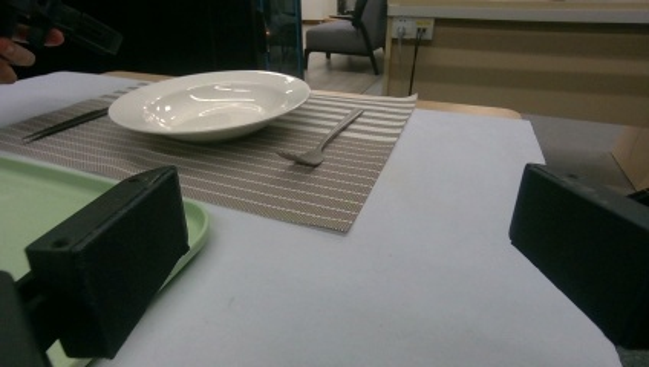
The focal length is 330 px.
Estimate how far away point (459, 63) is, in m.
1.41
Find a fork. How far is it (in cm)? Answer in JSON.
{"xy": [309, 158], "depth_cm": 31.1}
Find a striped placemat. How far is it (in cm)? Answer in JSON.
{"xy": [234, 175], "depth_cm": 29.0}
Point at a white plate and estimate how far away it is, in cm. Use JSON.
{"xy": [210, 106], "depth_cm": 41.9}
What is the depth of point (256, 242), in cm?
21.7
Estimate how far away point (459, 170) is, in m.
0.29
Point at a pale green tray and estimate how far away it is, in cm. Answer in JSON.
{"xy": [46, 191], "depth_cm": 26.4}
